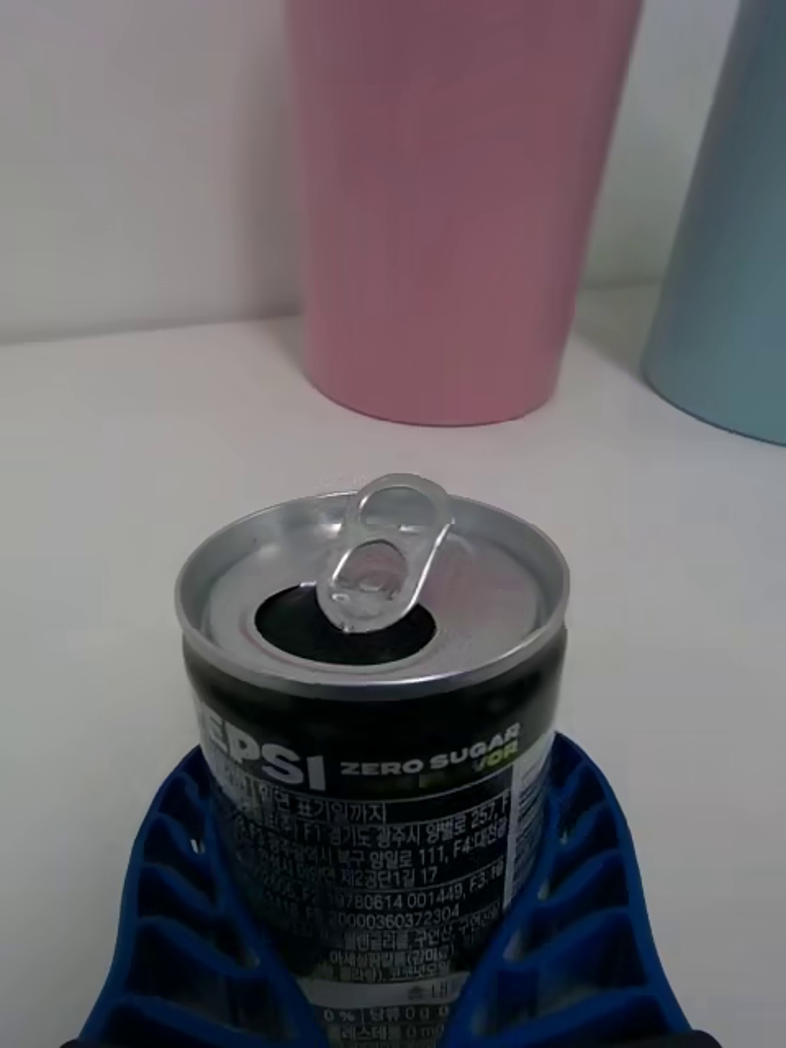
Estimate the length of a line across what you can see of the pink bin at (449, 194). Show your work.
Physical size ≈ 13.4 cm
Edges: (305, 212), (590, 212)
Apparent size = 590 - 305 = 285 px
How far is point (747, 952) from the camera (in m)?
0.144
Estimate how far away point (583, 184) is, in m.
0.285
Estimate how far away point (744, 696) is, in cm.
20.0
